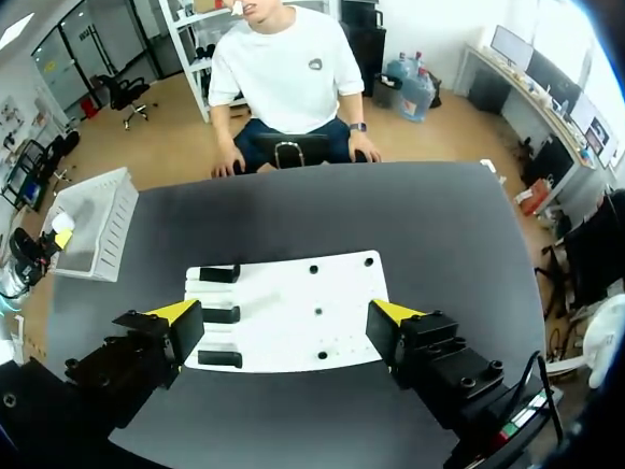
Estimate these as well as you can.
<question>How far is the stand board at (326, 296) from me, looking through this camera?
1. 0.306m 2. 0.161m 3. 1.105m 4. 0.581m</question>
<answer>1. 0.306m</answer>
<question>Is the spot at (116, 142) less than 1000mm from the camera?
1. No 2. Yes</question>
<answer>1. No</answer>
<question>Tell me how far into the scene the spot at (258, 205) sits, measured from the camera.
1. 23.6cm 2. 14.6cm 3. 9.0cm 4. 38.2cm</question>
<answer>4. 38.2cm</answer>
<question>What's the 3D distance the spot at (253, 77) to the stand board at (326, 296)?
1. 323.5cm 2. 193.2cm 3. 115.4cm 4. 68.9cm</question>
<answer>4. 68.9cm</answer>
